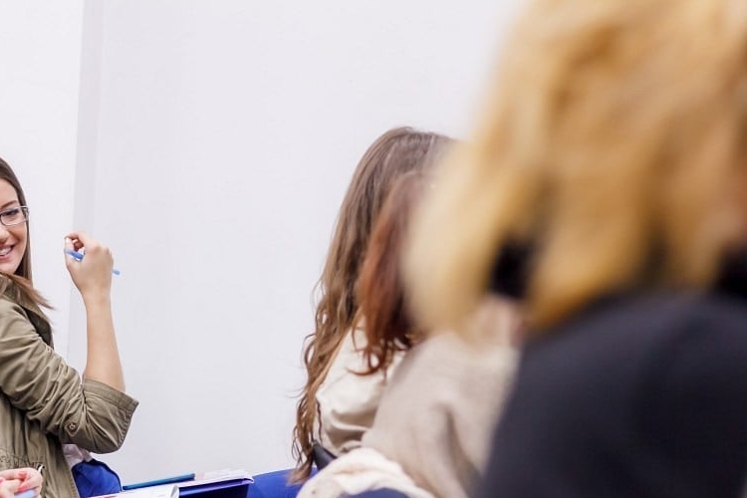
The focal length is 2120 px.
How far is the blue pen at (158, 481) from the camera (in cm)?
356.7
